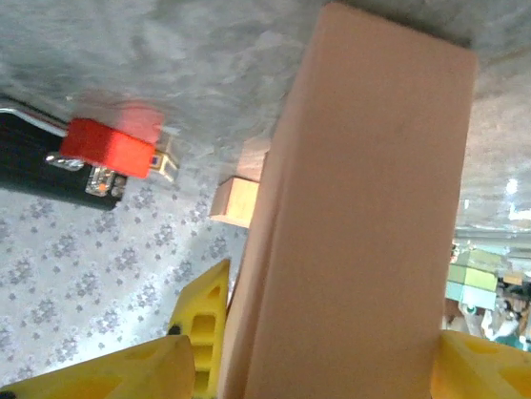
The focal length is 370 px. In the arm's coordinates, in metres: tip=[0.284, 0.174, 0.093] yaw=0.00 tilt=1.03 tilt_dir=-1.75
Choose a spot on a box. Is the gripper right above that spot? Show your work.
Box: at (367, 228)
Spot straight below the gripper: (390, 50)
Gap right in the image ≈ 0.005 m (as if seen from straight overhead; perspective puts the point's pixel left of the landing spot)
Gap up in the image ≈ 0.015 m (as if seen from straight overhead; perspective puts the point's pixel below the landing spot)
Image right, in the arm's axes = (cos(yaw), sin(yaw)) = (cos(0.00), sin(0.00)) = (1.000, 0.000)
Image up, in the arm's axes = (-sin(yaw), cos(yaw)) = (0.000, 1.000)
Move = gap right × image right + gap up × image up = 0.005 × (1.000, 0.000) + 0.015 × (0.000, 1.000) = (0.005, 0.015) m
Goal = tip + move = (0.284, 0.174) + (0.005, 0.015) = (0.289, 0.189) m
Distance to move = √(0.005² + 0.015²) = 0.016 m
Lined up (within 0.02 m)? 0.016 < 0.02, so yes
